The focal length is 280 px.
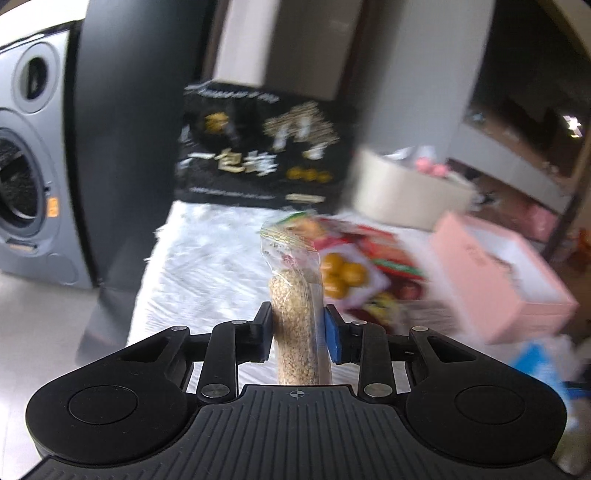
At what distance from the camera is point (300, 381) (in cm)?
12.2

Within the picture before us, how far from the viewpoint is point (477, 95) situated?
1070 millimetres

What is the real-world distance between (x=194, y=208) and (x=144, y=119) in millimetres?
365

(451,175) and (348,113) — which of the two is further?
(451,175)

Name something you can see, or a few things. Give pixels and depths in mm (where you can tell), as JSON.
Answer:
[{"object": "white cloth", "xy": [207, 251], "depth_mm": 276}, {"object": "clear sesame bar pack", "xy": [296, 314]}]

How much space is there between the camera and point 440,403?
5.1cm

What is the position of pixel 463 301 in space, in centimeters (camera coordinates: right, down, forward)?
(21.2, 7.5, 30.3)

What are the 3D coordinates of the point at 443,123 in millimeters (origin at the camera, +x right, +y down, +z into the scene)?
(661, -544, 1050)

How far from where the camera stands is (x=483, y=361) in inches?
2.41

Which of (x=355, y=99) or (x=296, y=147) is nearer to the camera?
(x=296, y=147)

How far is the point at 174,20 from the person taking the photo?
1.278ft

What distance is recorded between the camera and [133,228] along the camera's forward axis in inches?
26.35

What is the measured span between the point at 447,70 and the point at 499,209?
1.412m

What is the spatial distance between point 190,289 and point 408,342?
0.194 metres

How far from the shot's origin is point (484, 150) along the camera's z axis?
1172 millimetres

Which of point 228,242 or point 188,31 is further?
point 188,31

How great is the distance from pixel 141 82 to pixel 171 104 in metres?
0.095

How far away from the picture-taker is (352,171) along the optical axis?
0.436m
